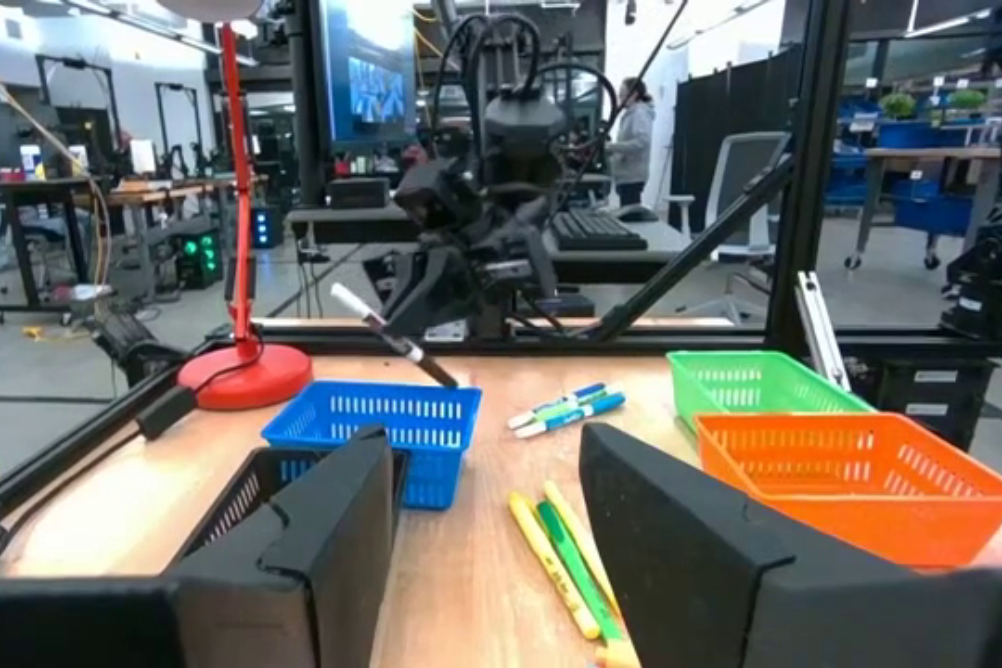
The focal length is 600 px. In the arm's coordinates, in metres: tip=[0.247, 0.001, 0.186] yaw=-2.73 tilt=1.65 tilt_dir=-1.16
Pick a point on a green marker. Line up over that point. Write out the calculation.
Green marker: pixel (559, 537)
Spot straight below the gripper: below the picture
Gap right in the picture ≈ 0.073 m
Gap up in the picture ≈ 0.247 m
Picture right, in the arm's axes = (cos(yaw), sin(yaw)) = (cos(-2.73), sin(-2.73)) = (-0.916, -0.400)
Picture up, in the arm's axes = (-sin(yaw), cos(yaw)) = (0.400, -0.916)
Move = gap right × picture right + gap up × picture up = 0.073 × (-0.916, -0.400) + 0.247 × (0.400, -0.916) = (0.032, -0.255) m
New position = tip + move = (0.247, 0.001) + (0.032, -0.255) = (0.279, -0.254) m
Length of the move = √(0.032² + (-0.255)²) = 0.257 m
Already lined up (within 0.02 m)? 0.257 ≥ 0.02, so no
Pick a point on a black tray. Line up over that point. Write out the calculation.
Black tray: pixel (275, 466)
Spot straight below the gripper: below the picture
Gap right in the picture ≈ -0.118 m
Gap up in the picture ≈ 0.279 m
Picture right, in the arm's axes = (cos(yaw), sin(yaw)) = (cos(-2.73), sin(-2.73)) = (-0.916, -0.400)
Picture up, in the arm's axes = (-sin(yaw), cos(yaw)) = (0.400, -0.916)
Move = gap right × picture right + gap up × picture up = -0.118 × (-0.916, -0.400) + 0.279 × (0.400, -0.916) = (0.220, -0.208) m
New position = tip + move = (0.247, 0.001) + (0.220, -0.208) = (0.467, -0.207) m
Length of the move = √(0.220² + (-0.208)²) = 0.303 m
Already lined up (within 0.02 m)? 0.303 ≥ 0.02, so no
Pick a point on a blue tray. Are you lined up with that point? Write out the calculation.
Blue tray: pixel (427, 414)
Spot straight below the gripper: below the picture
Gap right in the picture ≈ -0.013 m
Gap up in the picture ≈ 0.386 m
Picture right, in the arm's axes = (cos(yaw), sin(yaw)) = (cos(-2.73), sin(-2.73)) = (-0.916, -0.400)
Picture up, in the arm's axes = (-sin(yaw), cos(yaw)) = (0.400, -0.916)
Move = gap right × picture right + gap up × picture up = -0.013 × (-0.916, -0.400) + 0.386 × (0.400, -0.916) = (0.166, -0.348) m
New position = tip + move = (0.247, 0.001) + (0.166, -0.348) = (0.413, -0.347) m
Length of the move = √(0.166² + (-0.348)²) = 0.386 m
Lined up (within 0.02 m)? 0.386 ≥ 0.02, so no
